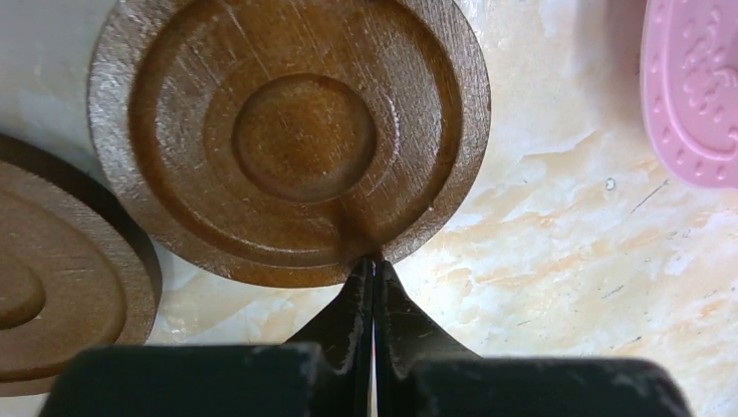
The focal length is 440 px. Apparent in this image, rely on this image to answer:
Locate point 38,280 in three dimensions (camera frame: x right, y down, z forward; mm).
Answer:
(-107, 23, 140)

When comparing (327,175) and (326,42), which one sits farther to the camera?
(327,175)

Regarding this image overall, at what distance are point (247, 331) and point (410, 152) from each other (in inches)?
4.09

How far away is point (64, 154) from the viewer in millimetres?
124

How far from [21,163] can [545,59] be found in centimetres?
14.9

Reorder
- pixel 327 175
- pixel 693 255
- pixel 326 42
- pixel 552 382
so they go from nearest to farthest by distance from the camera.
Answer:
pixel 552 382 < pixel 326 42 < pixel 327 175 < pixel 693 255

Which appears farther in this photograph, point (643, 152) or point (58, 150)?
point (643, 152)

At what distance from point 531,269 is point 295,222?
10.6 centimetres

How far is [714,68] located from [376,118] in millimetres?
105

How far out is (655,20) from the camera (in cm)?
11.8

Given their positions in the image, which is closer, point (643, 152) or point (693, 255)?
point (643, 152)

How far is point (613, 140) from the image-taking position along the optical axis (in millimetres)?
151

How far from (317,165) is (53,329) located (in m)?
0.112

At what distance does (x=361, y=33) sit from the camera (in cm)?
11.1

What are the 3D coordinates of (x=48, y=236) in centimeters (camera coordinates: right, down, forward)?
(-9.5, 0.8, 12.9)

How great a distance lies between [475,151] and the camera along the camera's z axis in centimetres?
13.3

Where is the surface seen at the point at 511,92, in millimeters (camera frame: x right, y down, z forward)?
(44, -36, 134)

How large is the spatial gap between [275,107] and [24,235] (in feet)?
0.276

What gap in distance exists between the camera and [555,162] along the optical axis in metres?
0.153

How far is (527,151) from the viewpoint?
5.84 inches

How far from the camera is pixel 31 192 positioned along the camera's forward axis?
0.118 metres

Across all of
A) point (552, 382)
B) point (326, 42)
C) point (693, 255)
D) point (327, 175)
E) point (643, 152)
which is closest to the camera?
point (552, 382)

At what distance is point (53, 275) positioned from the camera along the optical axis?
0.138 m
